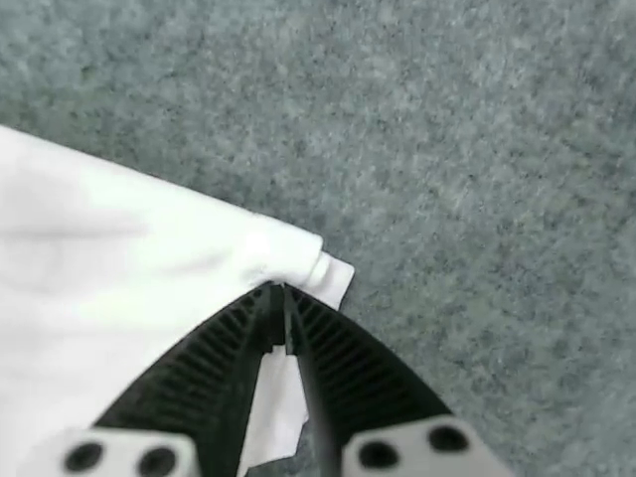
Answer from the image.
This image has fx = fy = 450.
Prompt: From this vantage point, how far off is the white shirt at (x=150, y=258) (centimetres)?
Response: The camera is 12.1 centimetres from the white shirt at (x=150, y=258).

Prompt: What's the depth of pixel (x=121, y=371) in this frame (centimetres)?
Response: 12.6 centimetres or so.

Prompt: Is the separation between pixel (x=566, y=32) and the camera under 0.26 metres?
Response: Yes.

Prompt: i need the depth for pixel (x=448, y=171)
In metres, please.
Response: I'd estimate 0.131 metres.

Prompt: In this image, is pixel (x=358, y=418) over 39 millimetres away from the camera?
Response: Yes.

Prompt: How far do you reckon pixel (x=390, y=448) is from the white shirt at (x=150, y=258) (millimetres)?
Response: Just about 78 millimetres.

